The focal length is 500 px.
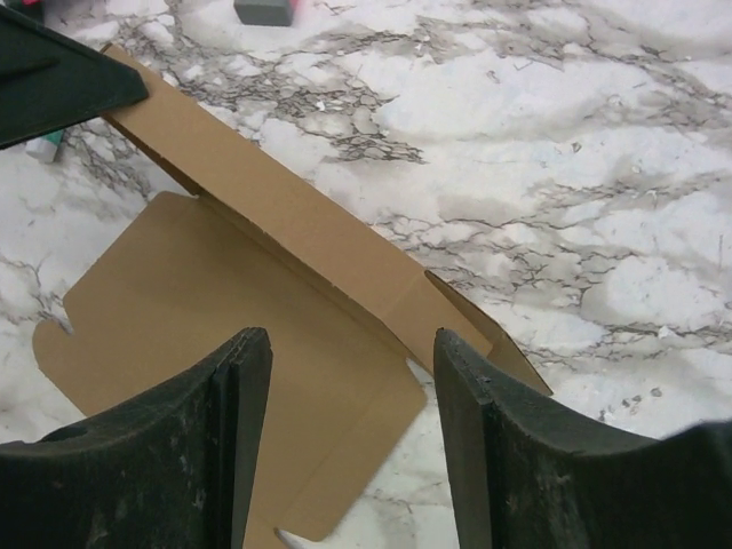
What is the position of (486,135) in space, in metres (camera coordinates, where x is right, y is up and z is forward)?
(0.085, 0.097, 0.348)

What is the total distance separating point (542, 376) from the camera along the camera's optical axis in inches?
11.92

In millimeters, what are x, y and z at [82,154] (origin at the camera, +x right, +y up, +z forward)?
(-224, 94, 390)

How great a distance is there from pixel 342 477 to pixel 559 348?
0.156m

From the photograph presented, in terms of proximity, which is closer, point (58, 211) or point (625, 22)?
point (625, 22)

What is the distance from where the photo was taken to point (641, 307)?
12.02 inches

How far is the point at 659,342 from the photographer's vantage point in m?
0.299

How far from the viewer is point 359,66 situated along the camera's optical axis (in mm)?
376

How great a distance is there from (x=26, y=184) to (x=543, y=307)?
0.400 metres

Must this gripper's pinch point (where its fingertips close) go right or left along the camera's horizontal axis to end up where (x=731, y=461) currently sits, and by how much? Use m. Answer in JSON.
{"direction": "right", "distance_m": 0.029}

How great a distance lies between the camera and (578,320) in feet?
1.012

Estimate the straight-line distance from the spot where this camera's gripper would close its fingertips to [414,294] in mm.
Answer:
54

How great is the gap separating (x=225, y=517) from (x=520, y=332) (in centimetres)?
24.5

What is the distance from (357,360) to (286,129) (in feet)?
0.589

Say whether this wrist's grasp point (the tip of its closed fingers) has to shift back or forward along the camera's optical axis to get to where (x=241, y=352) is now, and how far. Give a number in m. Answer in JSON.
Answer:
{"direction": "back", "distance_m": 0.028}

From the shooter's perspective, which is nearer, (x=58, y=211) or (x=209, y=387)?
(x=209, y=387)

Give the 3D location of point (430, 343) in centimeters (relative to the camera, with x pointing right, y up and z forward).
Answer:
(2.7, -2.9, 20.5)

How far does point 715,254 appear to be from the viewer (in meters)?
0.307

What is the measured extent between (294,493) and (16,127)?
0.241m

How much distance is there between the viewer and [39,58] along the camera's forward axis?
202 millimetres

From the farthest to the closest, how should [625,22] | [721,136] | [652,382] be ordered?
1. [625,22]
2. [721,136]
3. [652,382]

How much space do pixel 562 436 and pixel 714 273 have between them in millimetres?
301

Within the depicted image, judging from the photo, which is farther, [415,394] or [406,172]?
[406,172]

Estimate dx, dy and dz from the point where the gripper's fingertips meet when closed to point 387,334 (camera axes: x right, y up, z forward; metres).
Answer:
(0.018, -0.018, 0.167)

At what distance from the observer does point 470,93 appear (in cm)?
35.8

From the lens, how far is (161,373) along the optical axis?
0.335 meters

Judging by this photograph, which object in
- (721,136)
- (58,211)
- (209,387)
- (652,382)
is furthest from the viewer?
(58,211)
